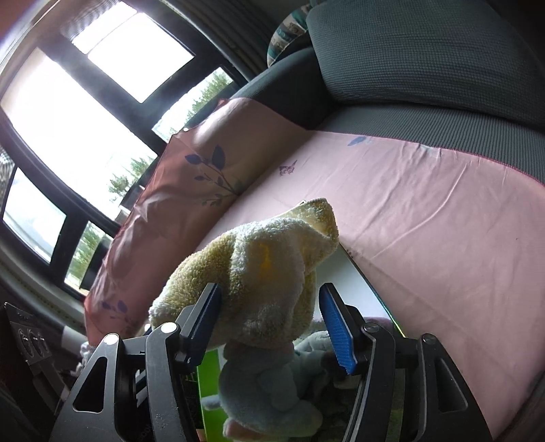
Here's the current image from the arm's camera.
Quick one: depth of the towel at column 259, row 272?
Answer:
roughly 11.7 cm
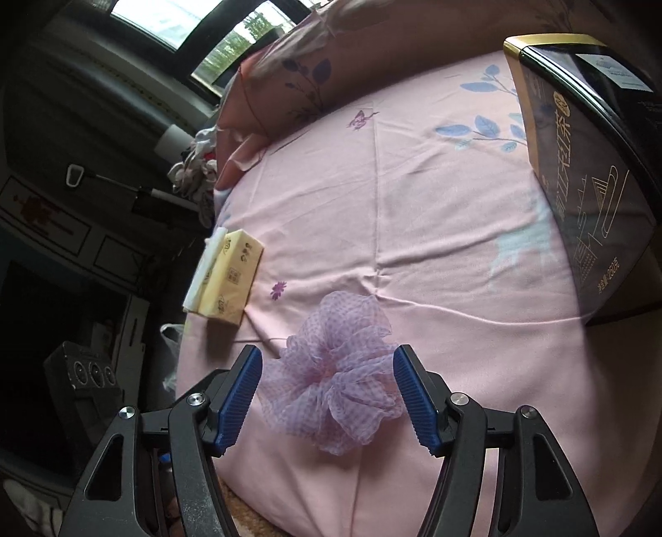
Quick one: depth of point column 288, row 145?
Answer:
roughly 44.8 cm
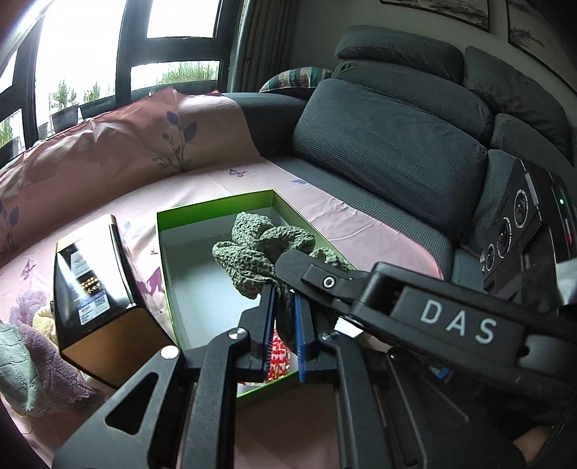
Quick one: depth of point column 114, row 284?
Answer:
roughly 12.3 cm
